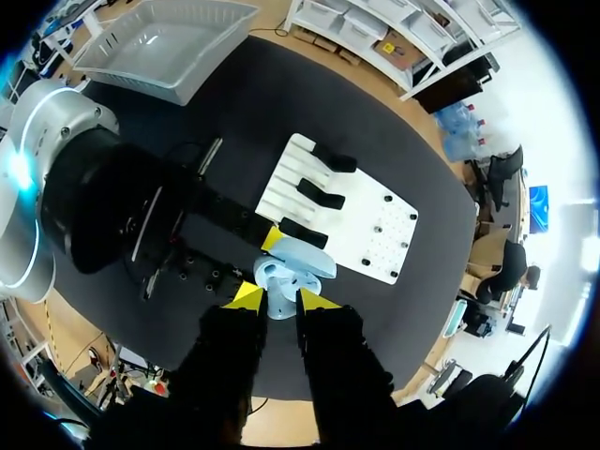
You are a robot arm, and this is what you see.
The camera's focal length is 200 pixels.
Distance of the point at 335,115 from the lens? 31.3 cm
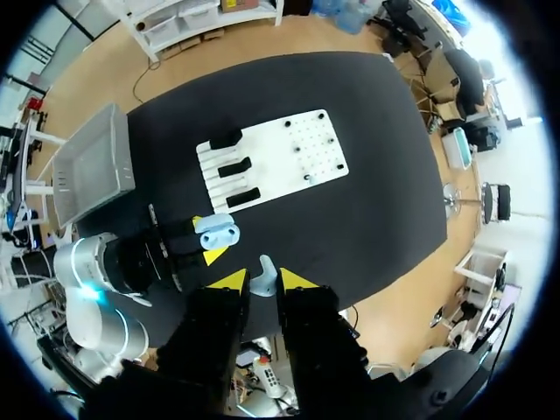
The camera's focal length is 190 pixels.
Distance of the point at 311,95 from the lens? 37.0 cm
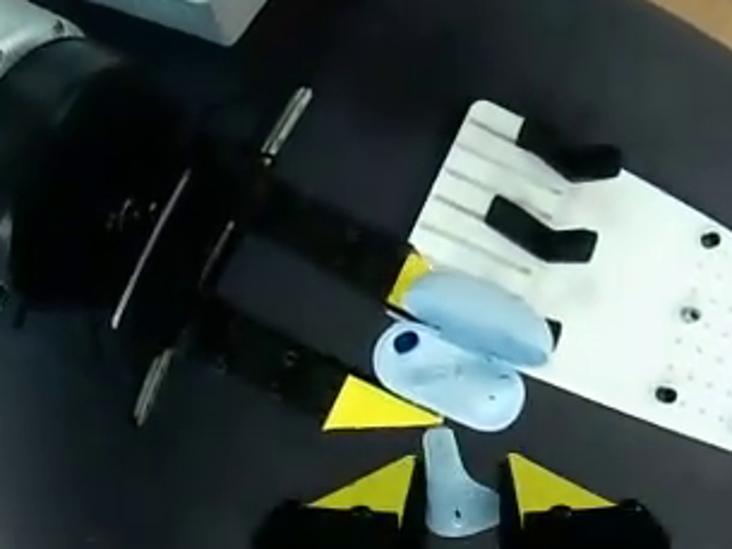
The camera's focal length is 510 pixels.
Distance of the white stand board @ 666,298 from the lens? 30.5 cm
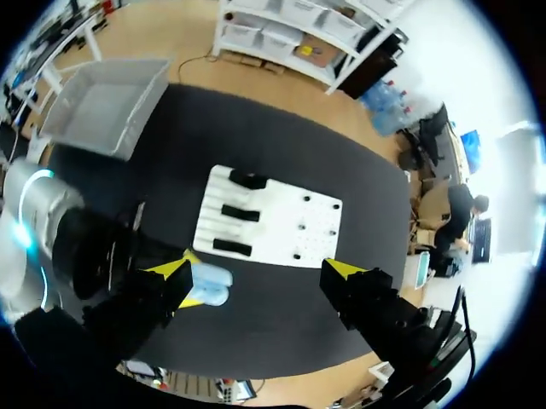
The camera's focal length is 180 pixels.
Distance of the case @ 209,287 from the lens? 15.8 cm
